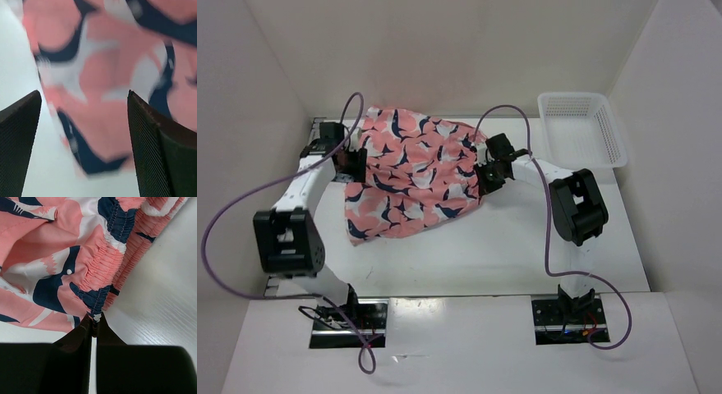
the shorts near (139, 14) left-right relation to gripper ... Right.
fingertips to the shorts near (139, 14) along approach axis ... 11 cm.
